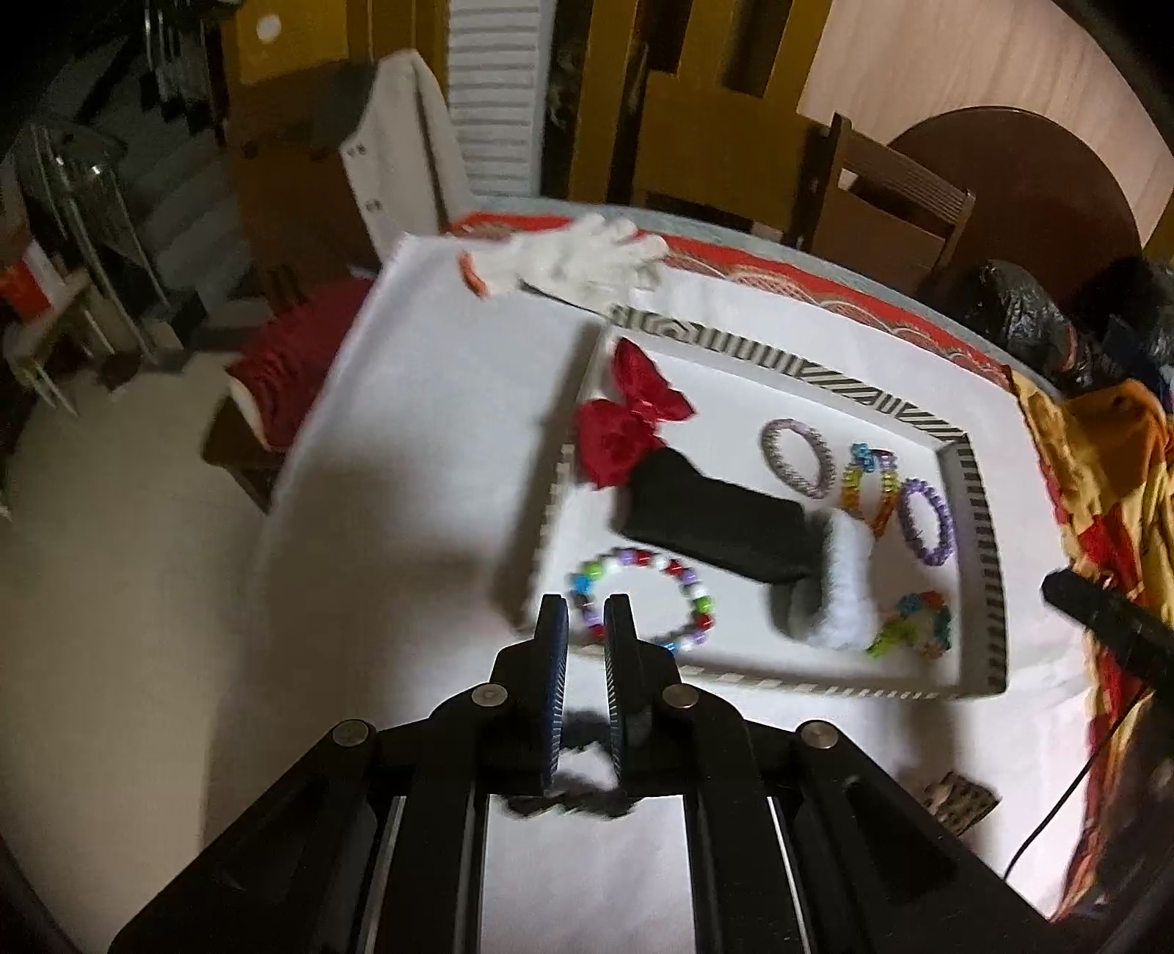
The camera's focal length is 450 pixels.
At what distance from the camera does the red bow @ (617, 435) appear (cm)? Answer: About 25 cm.
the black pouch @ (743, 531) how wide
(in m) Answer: About 0.04 m.
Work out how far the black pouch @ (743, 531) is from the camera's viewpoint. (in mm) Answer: About 228 mm.
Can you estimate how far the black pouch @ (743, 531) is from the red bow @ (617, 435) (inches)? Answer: About 3 in.
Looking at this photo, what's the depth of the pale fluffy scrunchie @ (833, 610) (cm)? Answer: About 20 cm.
